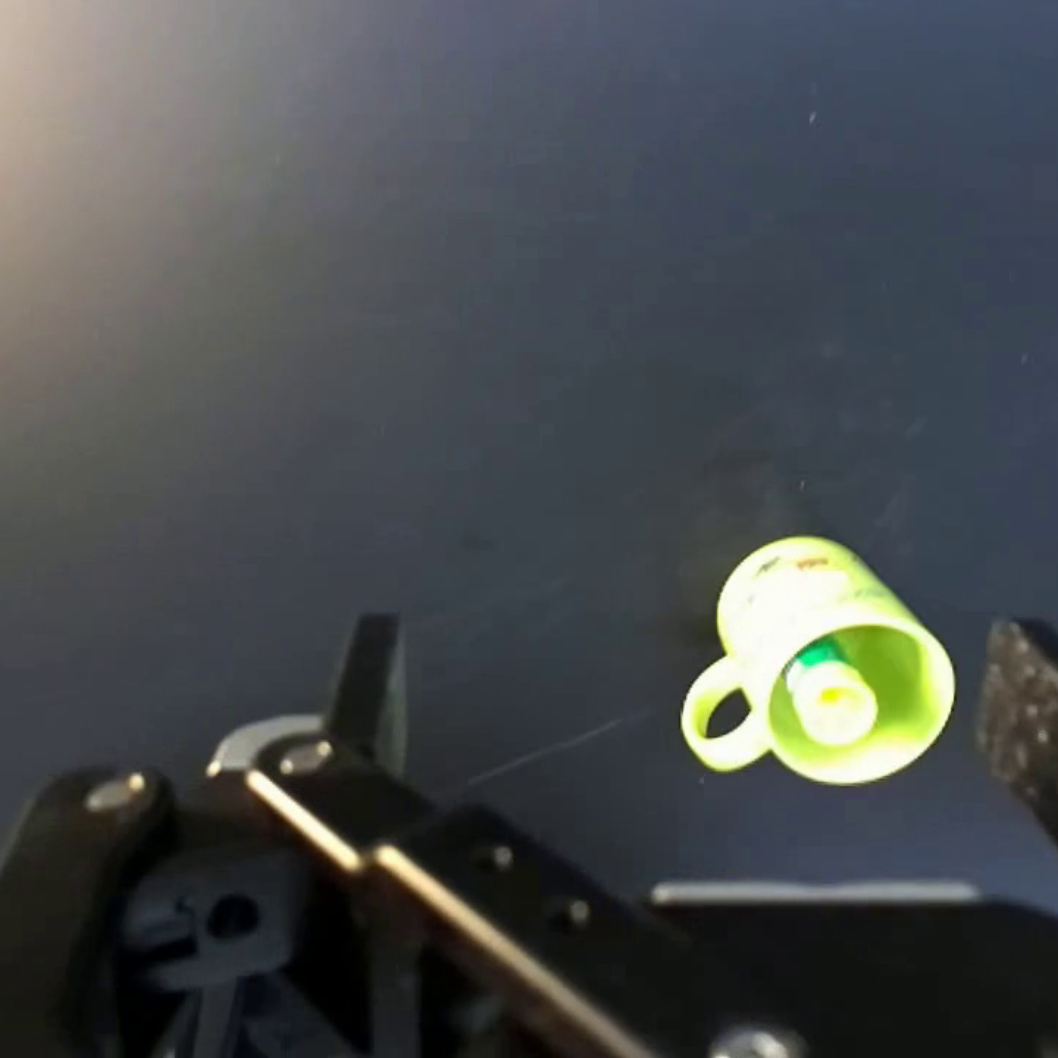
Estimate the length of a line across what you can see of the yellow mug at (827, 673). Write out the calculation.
Physical size ≈ 11.2 cm
Edges: (720, 637), (948, 715)
Size in the image = √((948 − 720)² + (715 − 637)²) = 241 px
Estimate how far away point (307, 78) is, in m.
0.466
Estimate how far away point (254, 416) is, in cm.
52.3
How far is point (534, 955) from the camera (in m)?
0.081
